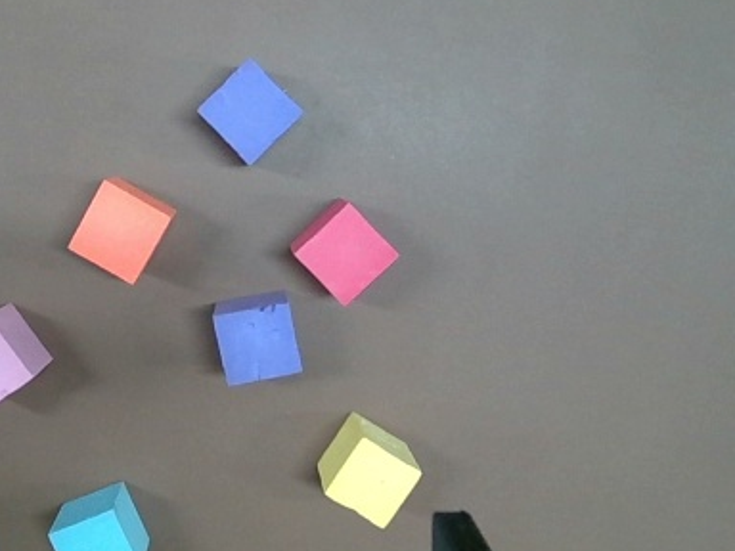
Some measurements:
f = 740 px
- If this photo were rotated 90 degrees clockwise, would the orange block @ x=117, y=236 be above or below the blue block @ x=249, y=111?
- above
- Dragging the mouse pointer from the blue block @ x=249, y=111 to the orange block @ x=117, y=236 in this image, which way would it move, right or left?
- left
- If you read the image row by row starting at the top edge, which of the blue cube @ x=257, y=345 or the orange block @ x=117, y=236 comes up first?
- the orange block
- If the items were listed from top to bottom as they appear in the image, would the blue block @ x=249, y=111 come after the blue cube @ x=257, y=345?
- no
